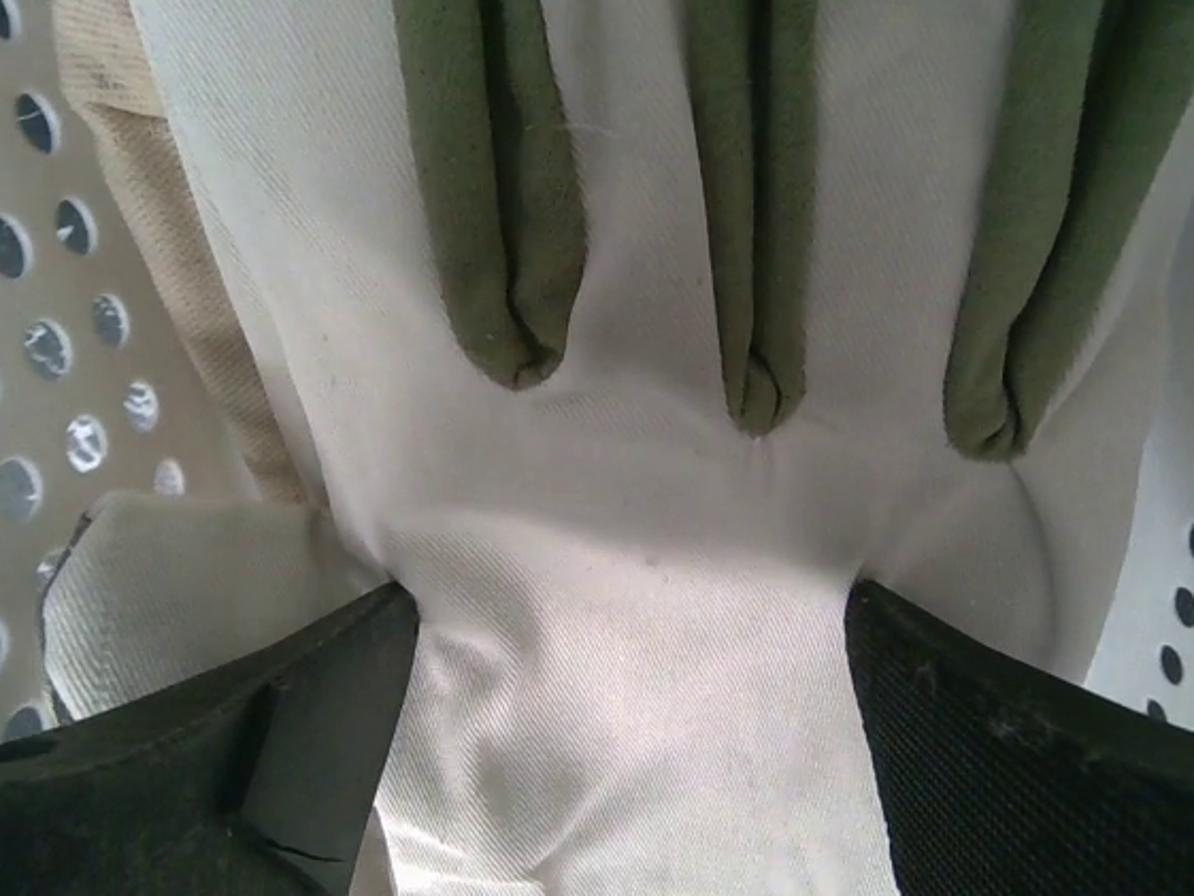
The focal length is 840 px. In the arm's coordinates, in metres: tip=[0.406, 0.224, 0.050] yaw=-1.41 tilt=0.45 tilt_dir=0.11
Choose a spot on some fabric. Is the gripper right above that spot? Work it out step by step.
Fabric: at (103, 64)
Spot straight below the gripper: (632, 599)
Gap right in the picture ≈ -0.073 m
Gap up in the picture ≈ 0.085 m
Picture right, in the arm's axes = (cos(yaw), sin(yaw)) = (cos(-1.41), sin(-1.41)) = (0.160, -0.987)
Picture up, in the arm's axes = (-sin(yaw), cos(yaw)) = (0.987, 0.160)
Move = gap right · picture right + gap up · picture up = -0.073 · (0.160, -0.987) + 0.085 · (0.987, 0.160) = (0.072, 0.086) m
New position = tip + move = (0.406, 0.224) + (0.072, 0.086) = (0.478, 0.310) m
Length of the move = √(0.072² + 0.086²) = 0.112 m
Lined up (within 0.02 m)? 0.112 ≥ 0.02, so no
